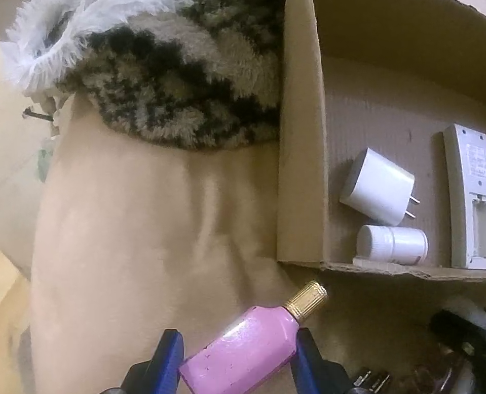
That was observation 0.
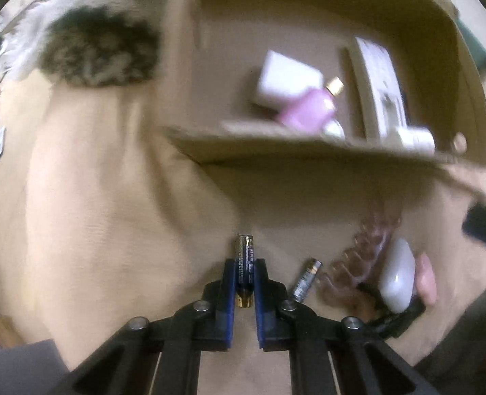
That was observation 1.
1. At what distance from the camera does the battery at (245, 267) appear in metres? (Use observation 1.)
0.110 m or so.
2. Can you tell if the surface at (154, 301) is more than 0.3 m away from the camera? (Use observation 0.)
No
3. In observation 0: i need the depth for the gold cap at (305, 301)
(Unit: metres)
The camera is 0.106 m from the gold cap at (305, 301).
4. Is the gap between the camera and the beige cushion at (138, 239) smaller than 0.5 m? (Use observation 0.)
Yes
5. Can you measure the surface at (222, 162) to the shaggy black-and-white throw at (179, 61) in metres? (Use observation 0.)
My estimate is 0.082 m.
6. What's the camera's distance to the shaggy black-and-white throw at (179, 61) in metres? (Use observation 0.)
Approximately 0.205 m.
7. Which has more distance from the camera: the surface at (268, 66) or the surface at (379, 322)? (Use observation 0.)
The surface at (268, 66) sits farther back.
